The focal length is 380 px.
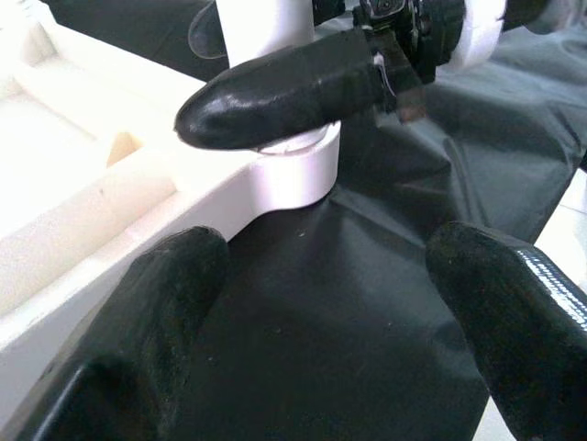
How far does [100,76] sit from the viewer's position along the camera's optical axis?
0.263 metres

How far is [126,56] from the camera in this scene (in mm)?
233

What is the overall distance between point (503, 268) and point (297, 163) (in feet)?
0.352

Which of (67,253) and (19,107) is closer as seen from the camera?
(67,253)

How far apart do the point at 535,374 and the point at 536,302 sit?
0.012 m

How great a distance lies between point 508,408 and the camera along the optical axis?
6.8cm

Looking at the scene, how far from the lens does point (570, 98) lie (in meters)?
0.227

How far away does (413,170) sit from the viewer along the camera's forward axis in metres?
0.200

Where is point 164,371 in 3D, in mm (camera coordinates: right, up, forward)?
(-23, -27, 65)

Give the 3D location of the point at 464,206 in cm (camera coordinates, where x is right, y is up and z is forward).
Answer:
(8.0, 0.5, 17.9)

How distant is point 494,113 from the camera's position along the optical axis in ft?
0.730

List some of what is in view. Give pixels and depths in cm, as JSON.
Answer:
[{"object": "corner socket", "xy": [299, 170], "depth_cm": 17.0}]

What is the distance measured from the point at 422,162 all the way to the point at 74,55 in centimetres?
25.8

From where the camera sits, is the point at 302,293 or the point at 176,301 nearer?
the point at 176,301

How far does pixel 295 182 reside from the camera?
0.175 m

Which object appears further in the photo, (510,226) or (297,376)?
(510,226)

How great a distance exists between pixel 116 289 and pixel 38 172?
18.6 centimetres

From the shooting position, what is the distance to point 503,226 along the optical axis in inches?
6.72
